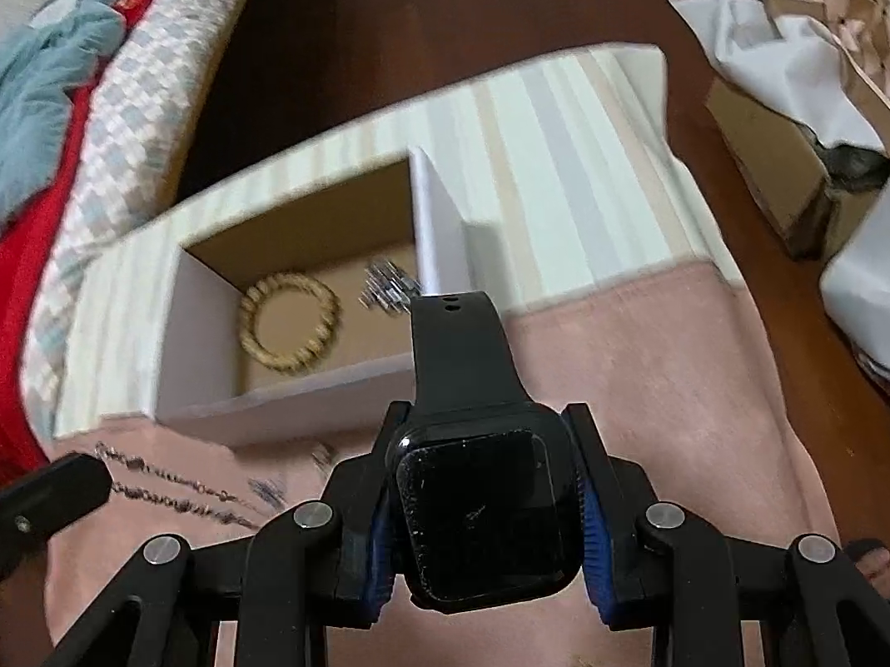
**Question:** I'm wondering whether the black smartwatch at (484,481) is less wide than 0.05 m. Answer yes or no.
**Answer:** yes

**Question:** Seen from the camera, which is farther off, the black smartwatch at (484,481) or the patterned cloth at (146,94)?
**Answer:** patterned cloth

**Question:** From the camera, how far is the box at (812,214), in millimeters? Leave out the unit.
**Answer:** 558

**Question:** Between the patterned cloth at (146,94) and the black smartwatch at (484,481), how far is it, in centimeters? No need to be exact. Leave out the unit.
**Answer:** 79

